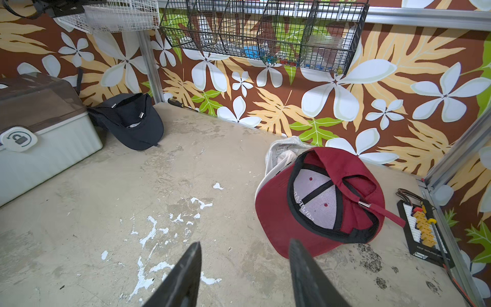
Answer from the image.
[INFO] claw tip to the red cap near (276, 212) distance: 30.2 cm
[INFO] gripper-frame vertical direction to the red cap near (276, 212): down
